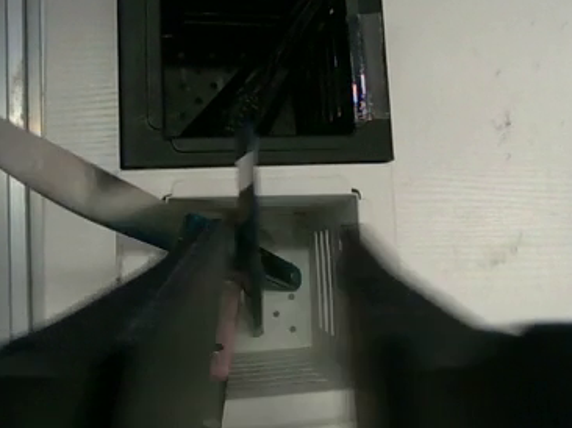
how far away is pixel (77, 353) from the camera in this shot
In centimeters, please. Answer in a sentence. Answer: The z-distance from the camera to pixel (77, 353) is 7.2 centimeters.
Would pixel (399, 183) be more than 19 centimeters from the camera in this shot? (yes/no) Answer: yes
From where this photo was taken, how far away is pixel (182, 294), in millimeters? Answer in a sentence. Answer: In camera coordinates, pixel (182, 294) has a depth of 104 millimeters.
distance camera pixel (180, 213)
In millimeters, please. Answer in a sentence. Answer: From where the picture was taken, pixel (180, 213) is about 231 millimeters away.
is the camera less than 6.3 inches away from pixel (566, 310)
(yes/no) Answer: no
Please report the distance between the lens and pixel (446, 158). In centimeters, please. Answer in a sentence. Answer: Pixel (446, 158) has a depth from the camera of 38.7 centimeters.
